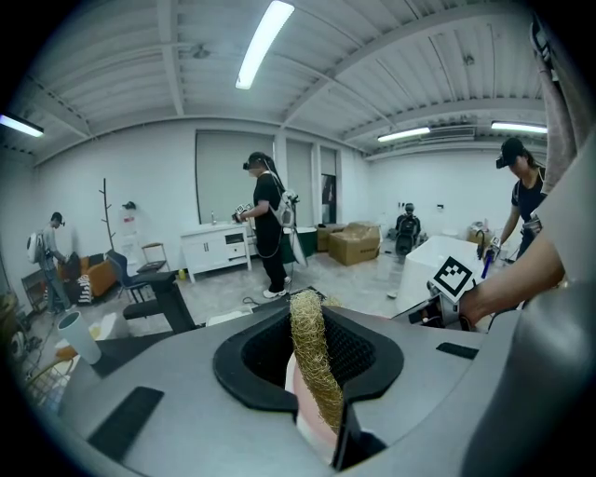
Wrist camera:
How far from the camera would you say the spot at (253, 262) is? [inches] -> approx. 103.3 inches
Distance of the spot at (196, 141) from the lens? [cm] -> approx. 192.0 centimeters
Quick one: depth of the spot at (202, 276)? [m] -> approx. 2.013 meters
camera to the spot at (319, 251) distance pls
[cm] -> approx. 305.5 centimeters
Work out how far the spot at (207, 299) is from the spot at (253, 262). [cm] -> approx. 120.3 centimeters
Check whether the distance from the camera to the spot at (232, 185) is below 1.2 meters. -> no
